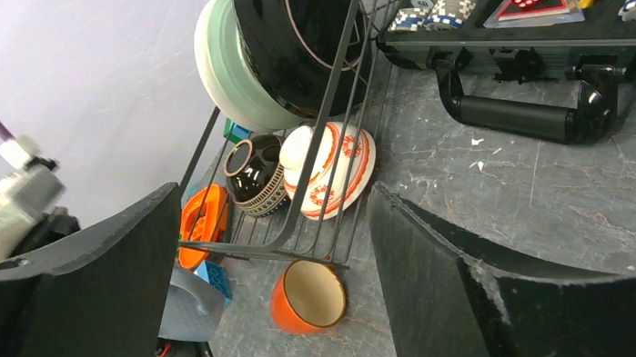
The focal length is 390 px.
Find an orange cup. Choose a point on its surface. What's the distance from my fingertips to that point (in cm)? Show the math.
Where the fingertips would meet: at (274, 189), depth ≈ 15.0 cm
Orange cup: at (307, 304), depth ≈ 34.6 cm
Forward = object depth - fingertip depth = 34.6 - 15.0 = 19.6 cm
Right of the fingertips ≈ 2.8 cm
Down from the fingertips ≈ 12.4 cm
Straight-line distance = √(forward² + right² + down²) = √(19.6² + 2.8² + 12.4²) = 23.4 cm
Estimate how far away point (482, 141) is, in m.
0.339
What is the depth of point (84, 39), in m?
0.705
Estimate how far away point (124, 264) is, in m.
0.093
